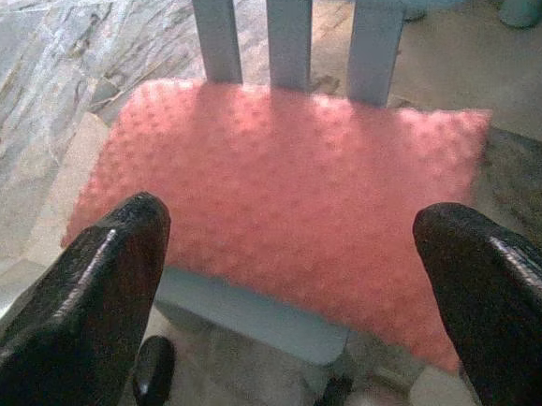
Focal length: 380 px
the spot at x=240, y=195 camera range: 13.8 inches
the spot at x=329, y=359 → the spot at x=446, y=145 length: 8.7 inches
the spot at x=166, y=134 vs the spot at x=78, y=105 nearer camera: the spot at x=166, y=134
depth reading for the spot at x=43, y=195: 34.5 inches
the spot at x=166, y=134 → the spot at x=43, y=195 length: 24.7 inches
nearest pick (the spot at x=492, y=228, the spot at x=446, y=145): the spot at x=492, y=228
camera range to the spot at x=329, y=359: 14.0 inches
